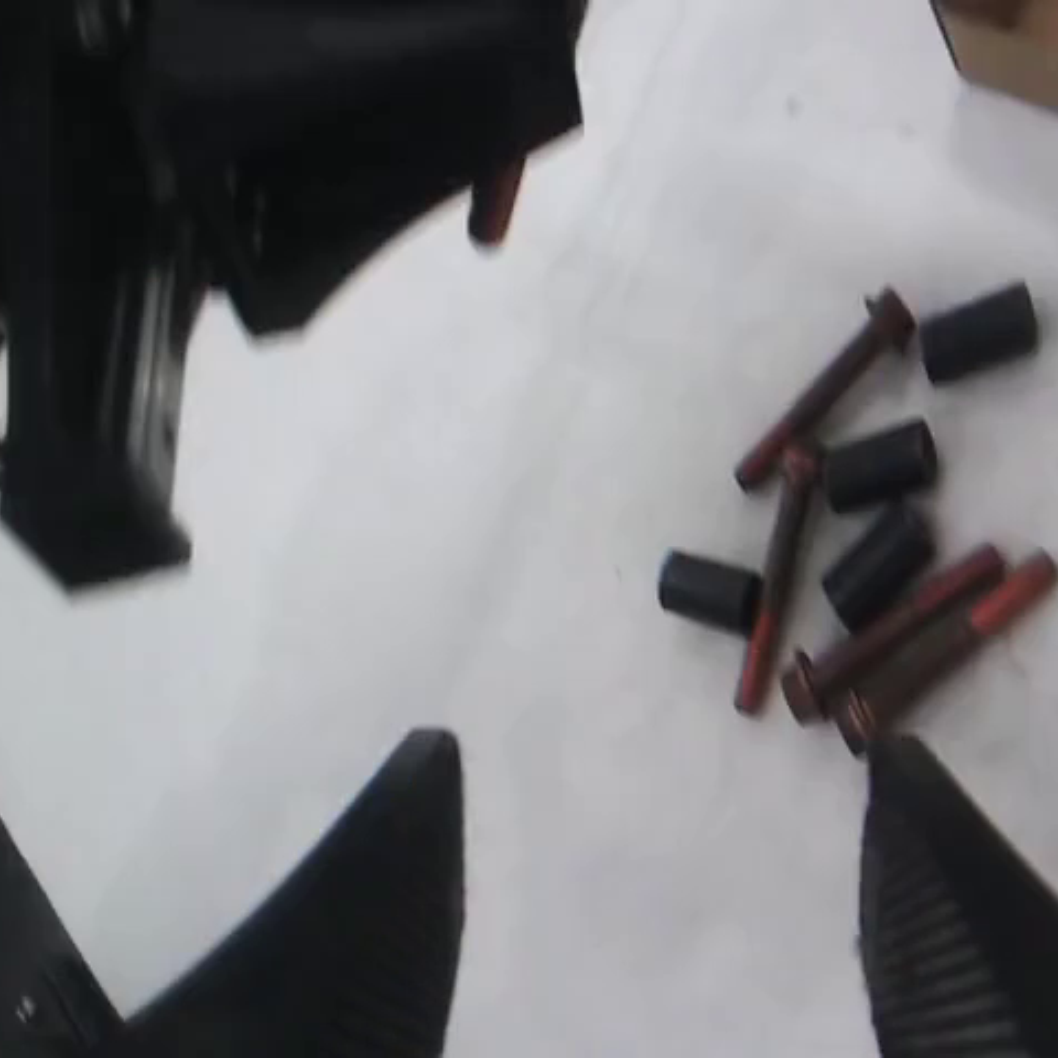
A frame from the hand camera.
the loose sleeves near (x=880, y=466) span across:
0.8 in
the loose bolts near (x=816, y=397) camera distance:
13.5 in
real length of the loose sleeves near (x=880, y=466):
1.4 in
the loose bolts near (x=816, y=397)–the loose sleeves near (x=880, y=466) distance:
1.3 in
